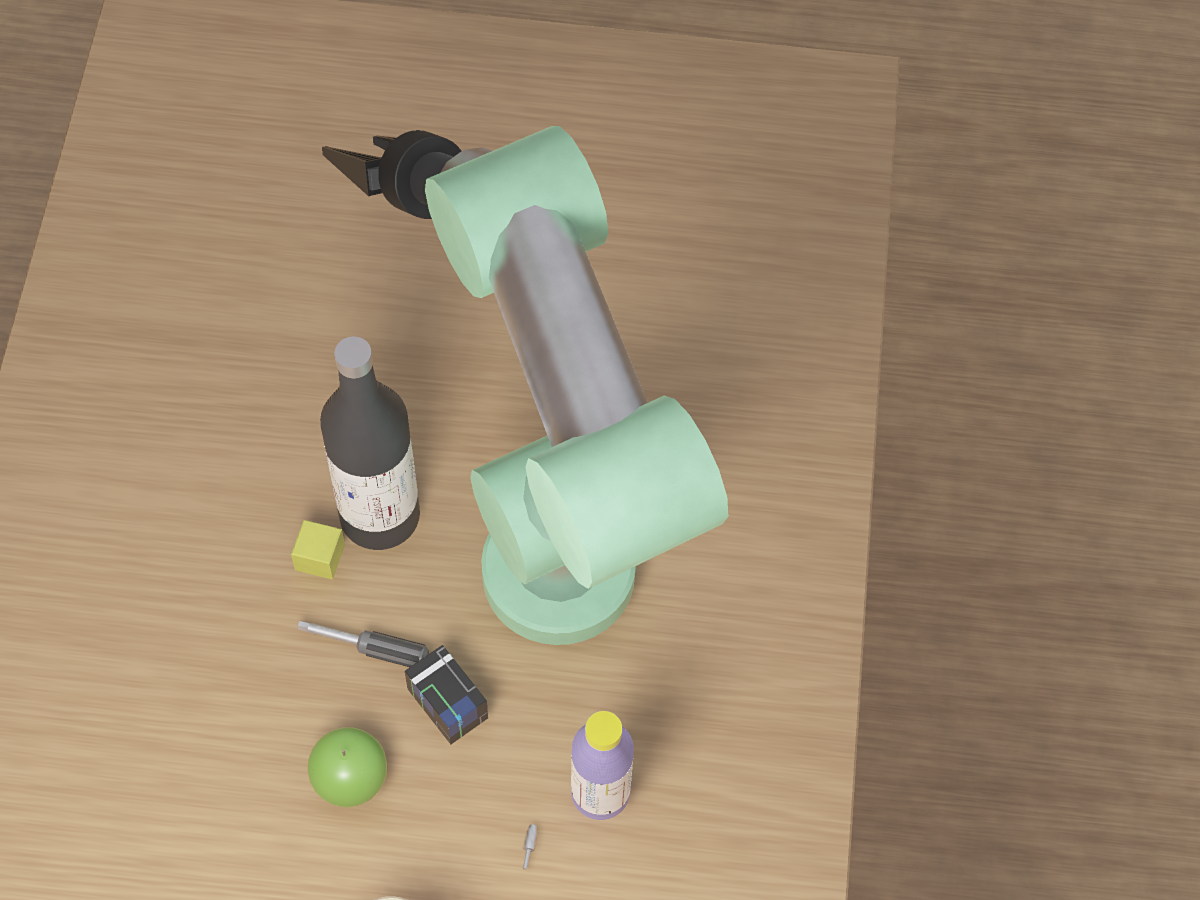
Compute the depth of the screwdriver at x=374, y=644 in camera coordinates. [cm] 196
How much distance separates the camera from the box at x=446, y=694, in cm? 192
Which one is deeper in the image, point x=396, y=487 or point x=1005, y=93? point x=1005, y=93
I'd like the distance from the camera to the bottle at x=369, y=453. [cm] 187
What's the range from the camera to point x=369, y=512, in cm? 196
